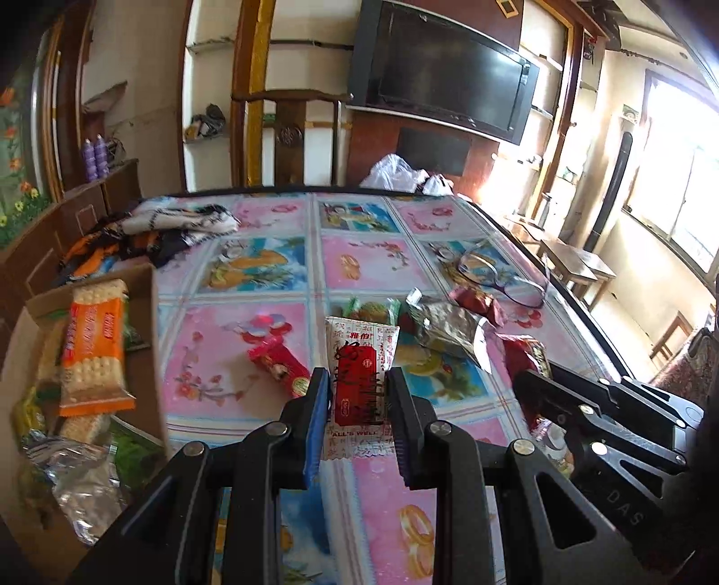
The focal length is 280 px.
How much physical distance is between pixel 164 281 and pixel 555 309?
1.664ft

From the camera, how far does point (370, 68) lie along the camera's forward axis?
39.53 inches

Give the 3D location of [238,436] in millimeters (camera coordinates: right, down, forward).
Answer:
(-84, 93, 164)

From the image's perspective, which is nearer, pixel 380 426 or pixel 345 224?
pixel 380 426

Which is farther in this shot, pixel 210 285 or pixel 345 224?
pixel 345 224

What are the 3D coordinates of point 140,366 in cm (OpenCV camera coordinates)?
(-19.0, 5.5, 18.2)

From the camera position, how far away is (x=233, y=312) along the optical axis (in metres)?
0.254

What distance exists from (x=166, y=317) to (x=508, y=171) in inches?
88.60

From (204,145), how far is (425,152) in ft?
4.204

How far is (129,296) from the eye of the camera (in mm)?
232

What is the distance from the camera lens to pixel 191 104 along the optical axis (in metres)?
0.922

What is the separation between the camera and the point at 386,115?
1.291m

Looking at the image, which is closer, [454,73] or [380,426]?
[380,426]

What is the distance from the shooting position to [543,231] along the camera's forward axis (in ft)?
6.091

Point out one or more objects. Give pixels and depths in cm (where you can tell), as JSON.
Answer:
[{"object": "red candy", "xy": [281, 367], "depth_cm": 19.5}, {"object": "box", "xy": [151, 337]}, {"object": "white packet", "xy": [361, 374], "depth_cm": 11.8}, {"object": "orange cracker pack", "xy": [92, 347]}]

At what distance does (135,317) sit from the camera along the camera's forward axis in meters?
0.219

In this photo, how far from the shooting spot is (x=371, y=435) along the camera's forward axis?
109mm

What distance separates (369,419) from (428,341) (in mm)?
148
